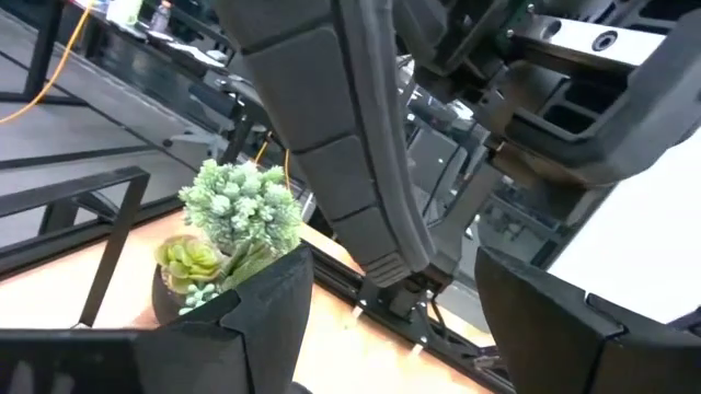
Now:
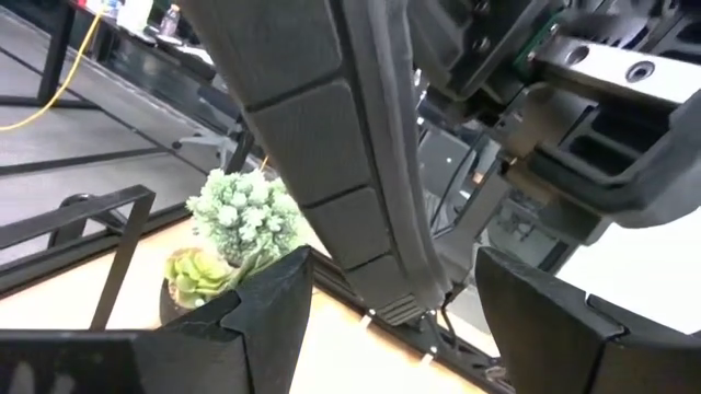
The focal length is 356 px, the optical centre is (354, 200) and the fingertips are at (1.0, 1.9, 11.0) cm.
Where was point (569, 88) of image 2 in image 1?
[545, 64]
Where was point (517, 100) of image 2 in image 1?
[498, 75]
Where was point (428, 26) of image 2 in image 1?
[415, 5]
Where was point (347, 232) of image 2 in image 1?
[335, 182]
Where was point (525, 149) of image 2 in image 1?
[505, 121]
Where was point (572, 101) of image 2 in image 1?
[548, 76]
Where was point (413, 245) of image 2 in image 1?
[397, 200]
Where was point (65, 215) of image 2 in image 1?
[58, 189]
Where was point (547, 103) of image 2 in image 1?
[526, 81]
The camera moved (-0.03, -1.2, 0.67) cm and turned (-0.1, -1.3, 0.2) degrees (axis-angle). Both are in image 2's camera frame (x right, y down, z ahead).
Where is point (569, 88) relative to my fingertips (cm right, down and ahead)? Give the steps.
Match in image 1: (545, 64)
Lens distortion: small
With the camera's turn undone = (545, 64) rotated by (0.1, 1.3, -0.2) degrees = (555, 61)
Parallax in y = 61 - 88 = -27 px
Pixels from centre = 61 - 200 = -139 px
Depth = (focal length * move down - pixels from centre * move ahead) / parallax = (356 * (-1.2) - (-139) * 0.67) / (-27) = (-427.2 - (-93.13)) / (-27) = -334.07 / (-27) = 12.4 cm
Right of the camera = (x - centre x) * depth / focal length = (569 - 354) * 12.4 / 356 = 7.5 cm
Down from the camera = (y - centre y) * depth / focal length = (88 - 200) * 12.4 / 356 = -3.9 cm
From the fingertips = (right, down, depth) - fingertips = (7.5, -3.9, 12.4) - (1.0, 1.9, 11.0) = (6.5, -5.8, 1.4) cm
Between the fingers? no
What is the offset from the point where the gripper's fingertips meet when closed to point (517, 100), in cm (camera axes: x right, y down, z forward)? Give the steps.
Match in image 1: (498, 75)
Lens distortion: small
With the camera's turn undone = (498, 75) rotated by (0.1, 1.3, -0.2) degrees = (507, 73)
Parallax in y = 73 - 100 = -27 px
Pixels from centre = 73 - 200 = -127 px
Depth = (focal length * move down - pixels from centre * move ahead) / parallax = (356 * (-1.2) - (-127) * 0.67) / (-27) = (-427.2 - (-85.09)) / (-27) = -342.11 / (-27) = 12.7 cm
Right of the camera = (x - centre x) * depth / focal length = (517 - 354) * 12.7 / 356 = 5.8 cm
Down from the camera = (y - centre y) * depth / focal length = (100 - 200) * 12.7 / 356 = -3.6 cm
From the fingertips = (right, down, depth) - fingertips = (5.8, -3.6, 12.7) - (1.0, 1.9, 11.0) = (4.8, -5.5, 1.7) cm
Between the fingers? no
